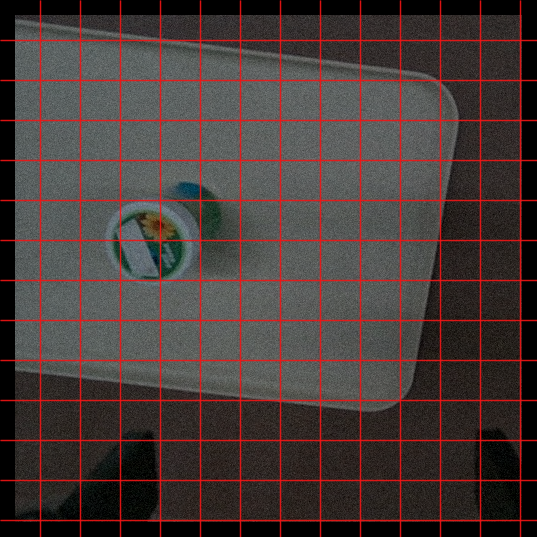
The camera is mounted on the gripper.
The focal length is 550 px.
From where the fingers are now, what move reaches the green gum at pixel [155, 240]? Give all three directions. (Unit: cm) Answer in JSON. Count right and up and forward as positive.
{"right_cm": -11.0, "up_cm": 3.5, "forward_cm": 17.8}
